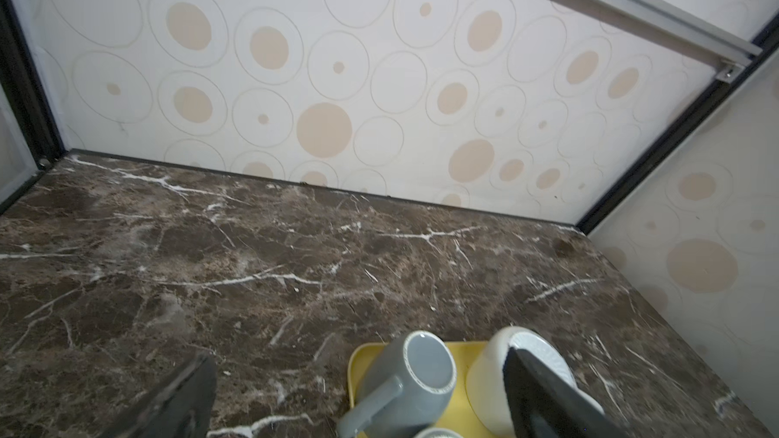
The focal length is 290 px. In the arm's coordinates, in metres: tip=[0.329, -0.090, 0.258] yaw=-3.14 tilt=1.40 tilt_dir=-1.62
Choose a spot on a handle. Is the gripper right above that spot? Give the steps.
Handle: at (356, 420)
Where the gripper would land: below the image
Error right in the image ~ 0.059 m
Error up in the image ~ 0.053 m
Image right, in the arm's axes = (cos(yaw), sin(yaw)) = (cos(-3.14), sin(-3.14)) = (-1.000, -0.002)
Image up, in the arm's axes = (-sin(yaw), cos(yaw)) = (0.002, -1.000)
Move = error right * image right + error up * image up = 0.059 * (-1.000, -0.002) + 0.053 * (0.002, -1.000) = (-0.059, -0.053) m
Goal = tip + move = (0.329, -0.090) + (-0.059, -0.053) = (0.270, -0.143) m
Length of the move = sqrt((-0.059)**2 + (-0.053)**2) = 0.079 m
Lined up (within 0.02 m)? 0.079 >= 0.02, so no
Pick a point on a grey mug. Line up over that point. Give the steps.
Grey mug: at (408, 383)
Where the gripper would land: below the image
Error right in the image ~ 0.093 m
Error up in the image ~ 0.069 m
Image right, in the arm's axes = (cos(yaw), sin(yaw)) = (cos(-3.14), sin(-3.14)) = (-1.000, -0.002)
Image up, in the arm's axes = (-sin(yaw), cos(yaw)) = (0.002, -1.000)
Move = error right * image right + error up * image up = 0.093 * (-1.000, -0.002) + 0.069 * (0.002, -1.000) = (-0.093, -0.069) m
Goal = tip + move = (0.329, -0.090) + (-0.093, -0.069) = (0.236, -0.159) m
Length of the move = sqrt((-0.093)**2 + (-0.069)**2) = 0.116 m
Already lined up (within 0.02 m)? 0.116 >= 0.02, so no
